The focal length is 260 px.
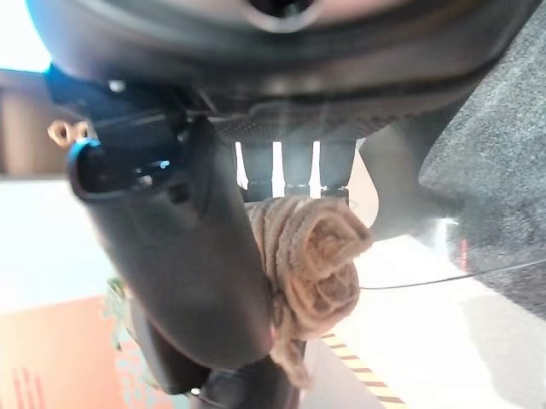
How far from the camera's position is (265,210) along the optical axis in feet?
0.367

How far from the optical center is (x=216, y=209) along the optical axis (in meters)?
0.068

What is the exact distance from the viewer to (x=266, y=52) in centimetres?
4.7

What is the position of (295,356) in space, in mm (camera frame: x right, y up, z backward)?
(11, -62, -112)

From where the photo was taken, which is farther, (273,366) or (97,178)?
(273,366)

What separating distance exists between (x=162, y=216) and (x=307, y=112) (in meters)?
0.043

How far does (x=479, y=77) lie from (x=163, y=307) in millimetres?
93

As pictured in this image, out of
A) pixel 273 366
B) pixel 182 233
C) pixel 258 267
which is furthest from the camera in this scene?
pixel 273 366

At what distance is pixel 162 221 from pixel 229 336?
51 mm

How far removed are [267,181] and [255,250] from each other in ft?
0.195

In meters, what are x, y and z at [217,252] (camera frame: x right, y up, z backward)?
(-0.015, -0.011, -0.072)

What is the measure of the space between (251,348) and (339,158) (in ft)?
0.294

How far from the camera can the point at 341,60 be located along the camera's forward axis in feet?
0.153

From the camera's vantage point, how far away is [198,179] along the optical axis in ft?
0.205

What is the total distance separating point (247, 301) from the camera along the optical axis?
0.087 m

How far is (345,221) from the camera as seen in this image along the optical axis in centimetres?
10.6

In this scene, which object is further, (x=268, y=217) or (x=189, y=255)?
(x=268, y=217)

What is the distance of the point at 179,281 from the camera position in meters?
0.072

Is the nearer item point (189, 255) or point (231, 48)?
point (231, 48)

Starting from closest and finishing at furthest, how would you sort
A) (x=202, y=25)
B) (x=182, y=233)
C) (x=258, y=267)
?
(x=202, y=25) → (x=182, y=233) → (x=258, y=267)

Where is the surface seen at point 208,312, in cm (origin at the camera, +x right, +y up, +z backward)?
(-2.0, -3.1, -8.1)

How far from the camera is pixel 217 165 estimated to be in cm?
6.9
